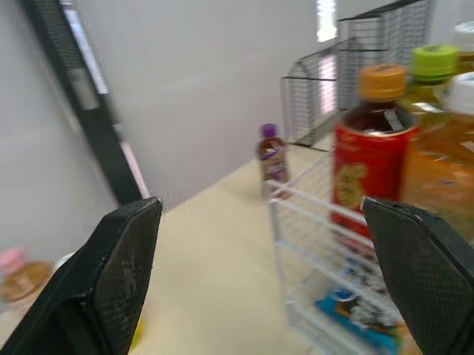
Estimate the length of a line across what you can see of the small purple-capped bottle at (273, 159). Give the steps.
Actual size ≈ 5.1 cm
Endpoints: (259, 161), (286, 158)
Size in pixels = √((286 − 259)² + (161 − 158)²) = 27 px
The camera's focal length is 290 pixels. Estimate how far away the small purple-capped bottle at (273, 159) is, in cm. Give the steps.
Distance from the camera = focal length × actual size ÷ size in pixels = 290 × 5.1 ÷ 27 = 54.8 cm
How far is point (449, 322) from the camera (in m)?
0.063
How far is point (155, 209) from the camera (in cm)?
9.4
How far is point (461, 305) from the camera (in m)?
0.060
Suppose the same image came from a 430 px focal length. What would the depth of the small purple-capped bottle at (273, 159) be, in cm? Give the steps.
Distance from the camera = focal length × actual size ÷ size in pixels = 430 × 5.1 ÷ 27 = 81.2 cm
